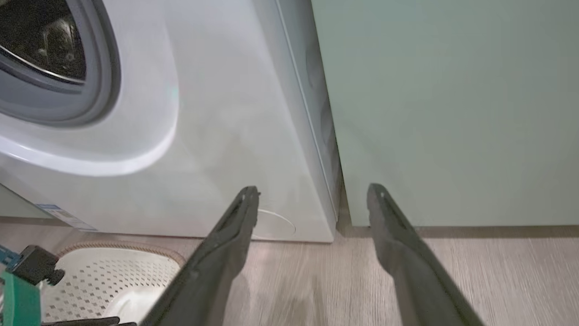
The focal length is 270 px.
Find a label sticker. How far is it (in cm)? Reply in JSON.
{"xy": [52, 208], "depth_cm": 53.4}
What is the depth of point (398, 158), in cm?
29.0
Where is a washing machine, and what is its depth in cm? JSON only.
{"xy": [145, 104], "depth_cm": 29.3}
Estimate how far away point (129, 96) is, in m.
0.289
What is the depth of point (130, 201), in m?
0.445
